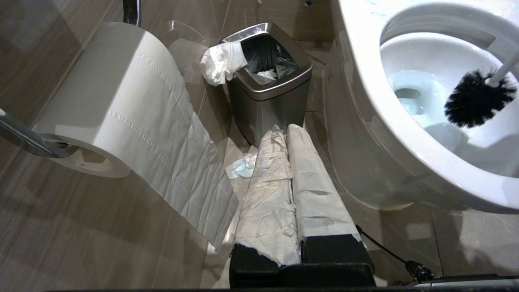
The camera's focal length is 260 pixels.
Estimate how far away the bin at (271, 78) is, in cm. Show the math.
Physical span ≈ 23.4 cm
Edges: (229, 96), (311, 63)
Span in the image = √((311 − 229)² + (96 − 63)²) = 88 px
Depth = focal length × physical span / span in the image = 260 × 23.4 / 88 = 69.1 cm
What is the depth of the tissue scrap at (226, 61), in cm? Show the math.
Physical span ≈ 10.7 cm
Edges: (201, 70), (244, 56)
Span in the image = √((244 − 201)² + (70 − 56)²) = 45 px
Depth = focal length × physical span / span in the image = 260 × 10.7 / 45 = 61.8 cm
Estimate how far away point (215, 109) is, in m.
0.745
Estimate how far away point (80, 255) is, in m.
0.286
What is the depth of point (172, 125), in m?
0.234
